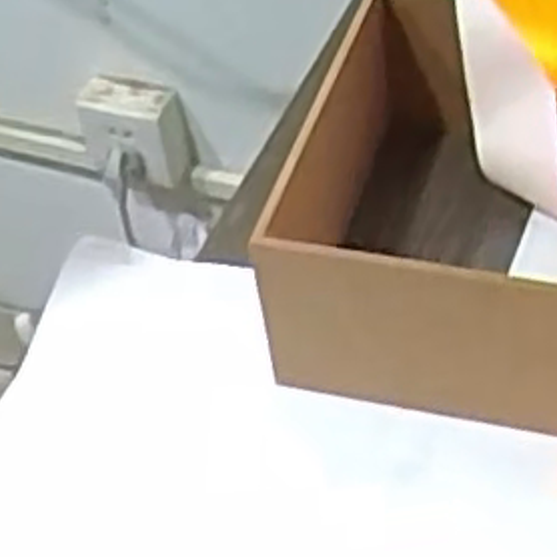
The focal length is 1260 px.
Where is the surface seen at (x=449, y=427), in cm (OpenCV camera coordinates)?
(8.3, 7.2, 60.7)

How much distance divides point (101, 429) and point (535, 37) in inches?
12.26

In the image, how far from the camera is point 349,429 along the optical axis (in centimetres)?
60.8

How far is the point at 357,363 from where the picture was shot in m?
0.61

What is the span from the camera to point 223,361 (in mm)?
628

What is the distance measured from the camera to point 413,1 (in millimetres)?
692

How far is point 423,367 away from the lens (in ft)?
1.96

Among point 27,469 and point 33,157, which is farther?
point 33,157

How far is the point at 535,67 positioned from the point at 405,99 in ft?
0.27

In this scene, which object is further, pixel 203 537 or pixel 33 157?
pixel 33 157

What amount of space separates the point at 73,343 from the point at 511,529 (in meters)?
0.24

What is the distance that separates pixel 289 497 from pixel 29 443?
127 mm

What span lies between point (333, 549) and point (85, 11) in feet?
1.96

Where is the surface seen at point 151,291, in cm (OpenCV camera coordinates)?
(-6.6, 0.7, 66.7)

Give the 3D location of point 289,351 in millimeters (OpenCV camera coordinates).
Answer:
(5, 35, 611)

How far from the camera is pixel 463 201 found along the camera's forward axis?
2.347ft

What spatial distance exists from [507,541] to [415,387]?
92mm

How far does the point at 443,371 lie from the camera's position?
0.60 metres

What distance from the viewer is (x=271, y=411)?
2.033ft

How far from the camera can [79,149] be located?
120.0 cm
